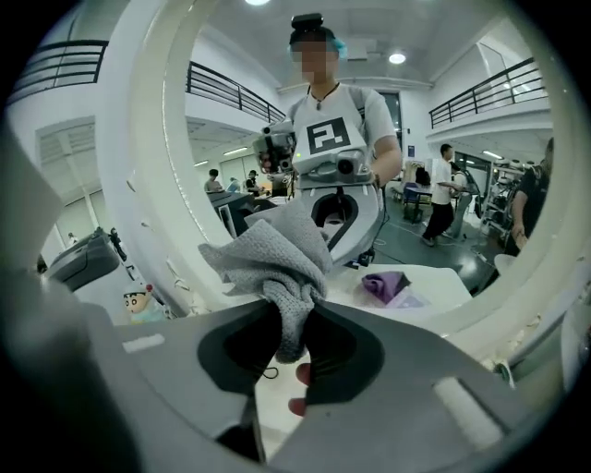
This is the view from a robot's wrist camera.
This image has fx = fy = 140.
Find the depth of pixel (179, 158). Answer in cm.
12.2 centimetres
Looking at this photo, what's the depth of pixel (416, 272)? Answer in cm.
43.7 centimetres
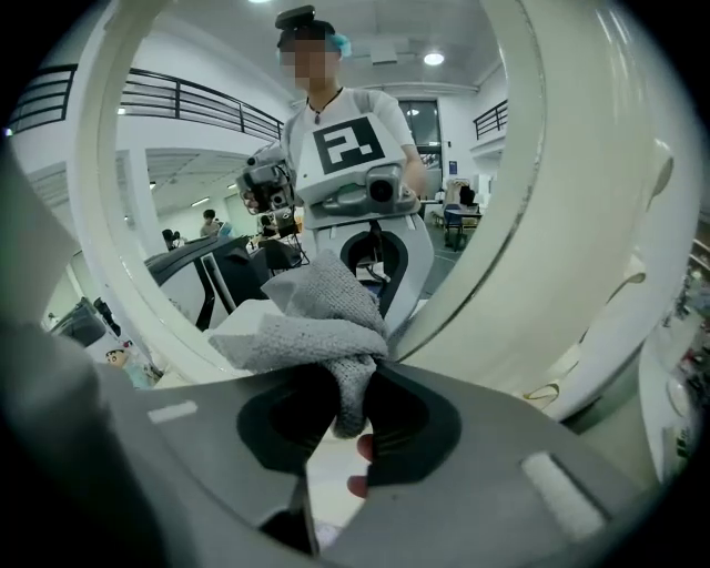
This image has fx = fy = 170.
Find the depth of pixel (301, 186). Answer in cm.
12.1 centimetres
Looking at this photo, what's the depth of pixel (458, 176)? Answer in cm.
474.1 centimetres
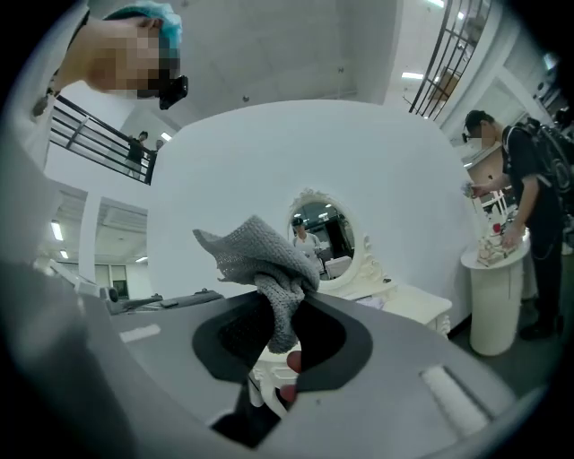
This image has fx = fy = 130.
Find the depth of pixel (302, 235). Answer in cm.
97.8 centimetres
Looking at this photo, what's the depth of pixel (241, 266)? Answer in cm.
9.3 centimetres
